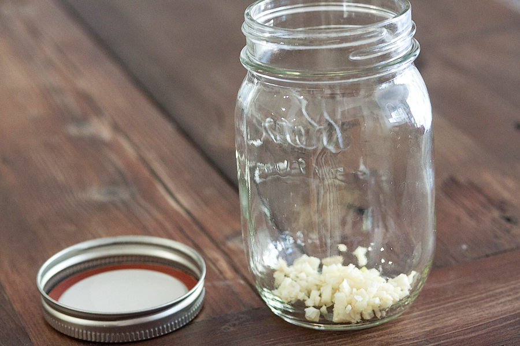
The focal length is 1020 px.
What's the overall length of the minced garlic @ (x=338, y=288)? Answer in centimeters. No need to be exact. 5 cm.
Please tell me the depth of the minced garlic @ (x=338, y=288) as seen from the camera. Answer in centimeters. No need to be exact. About 42 cm.
